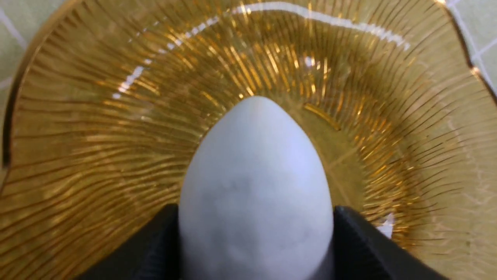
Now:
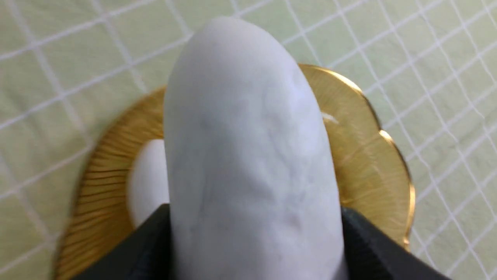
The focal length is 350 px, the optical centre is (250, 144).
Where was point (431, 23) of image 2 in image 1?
out of view
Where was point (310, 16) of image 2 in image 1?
out of view
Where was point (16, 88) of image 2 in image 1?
out of view
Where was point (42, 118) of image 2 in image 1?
out of view
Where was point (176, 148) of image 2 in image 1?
moved
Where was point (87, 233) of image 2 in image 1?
[17, 197]
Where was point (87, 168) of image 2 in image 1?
[17, 96]
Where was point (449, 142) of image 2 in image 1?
out of view
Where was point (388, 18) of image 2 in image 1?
out of view
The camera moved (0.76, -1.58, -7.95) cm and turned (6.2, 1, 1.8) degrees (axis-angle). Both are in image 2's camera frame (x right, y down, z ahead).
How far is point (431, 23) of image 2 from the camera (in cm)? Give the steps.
Match in image 1: out of view, so can't triangulate
Depth by eye ≈ 38.9 cm
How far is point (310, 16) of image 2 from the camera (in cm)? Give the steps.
Match in image 1: out of view, so can't triangulate
Depth by eye ≈ 32.9 cm
